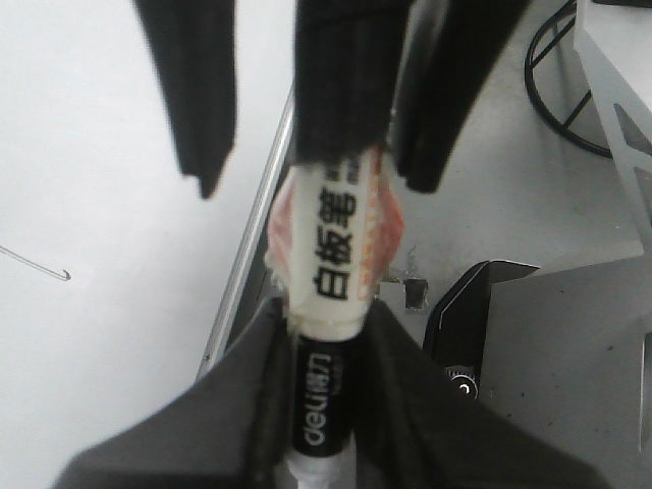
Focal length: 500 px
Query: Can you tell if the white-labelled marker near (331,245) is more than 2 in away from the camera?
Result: yes
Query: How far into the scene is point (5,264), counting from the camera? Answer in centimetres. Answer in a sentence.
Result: Relative to the camera, point (5,264) sits at a depth of 29.8 cm.
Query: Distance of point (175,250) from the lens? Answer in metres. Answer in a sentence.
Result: Seen from the camera, point (175,250) lies at a depth of 0.385 m.
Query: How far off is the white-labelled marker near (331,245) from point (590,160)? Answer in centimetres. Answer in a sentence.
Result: The distance of point (590,160) from the white-labelled marker near (331,245) is about 137.3 cm.
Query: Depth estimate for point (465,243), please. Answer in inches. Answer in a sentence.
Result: The distance from the camera to point (465,243) is 48.5 in.
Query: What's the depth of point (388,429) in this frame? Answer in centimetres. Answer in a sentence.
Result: From where the picture was taken, point (388,429) is about 7.5 cm away.
